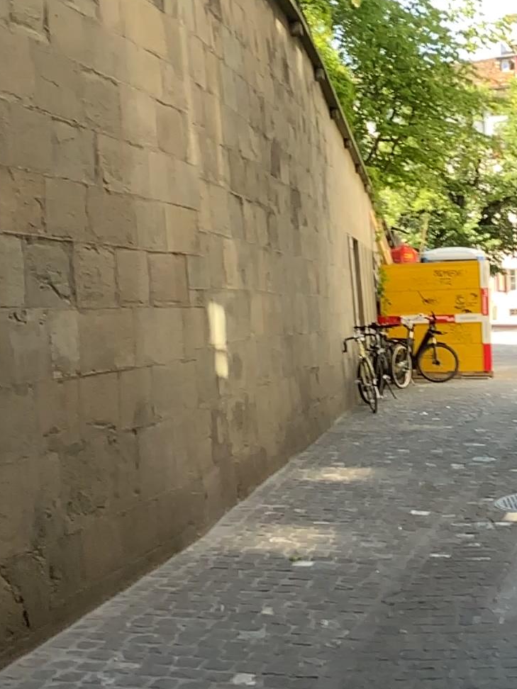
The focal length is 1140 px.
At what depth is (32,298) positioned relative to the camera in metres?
4.82

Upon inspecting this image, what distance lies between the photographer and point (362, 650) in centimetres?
438

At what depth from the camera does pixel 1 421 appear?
455cm

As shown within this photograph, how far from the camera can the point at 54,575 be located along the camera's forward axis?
4.90 metres
